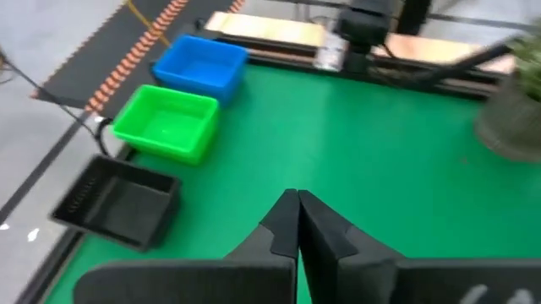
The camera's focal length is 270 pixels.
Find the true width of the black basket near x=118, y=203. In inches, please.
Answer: 6.2
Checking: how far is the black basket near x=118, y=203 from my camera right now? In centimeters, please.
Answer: 45.4
